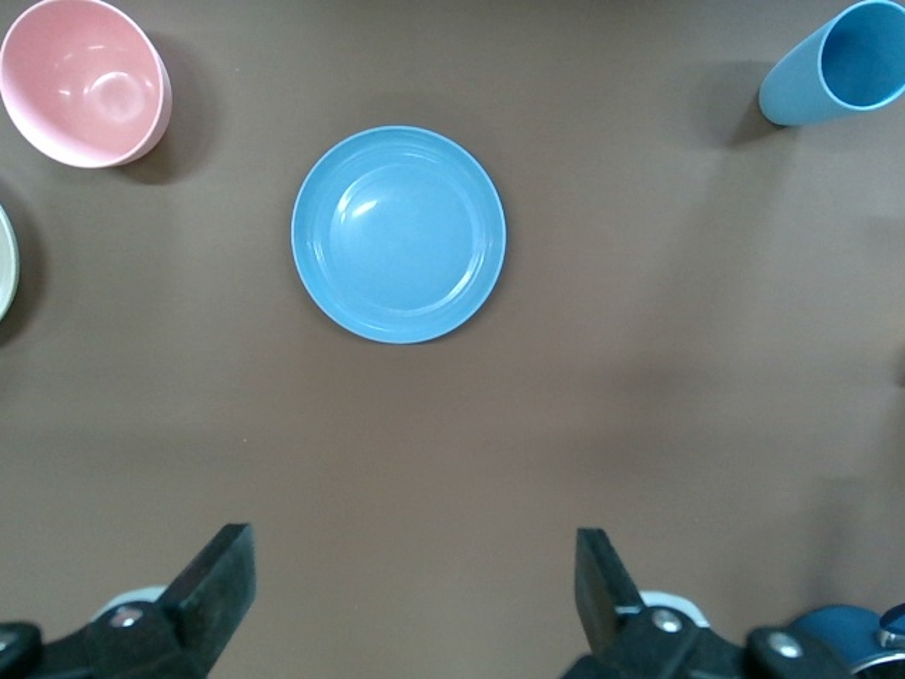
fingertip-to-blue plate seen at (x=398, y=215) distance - 40.3 cm.
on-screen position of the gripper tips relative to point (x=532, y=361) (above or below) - Below.
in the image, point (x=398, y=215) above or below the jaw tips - Above.
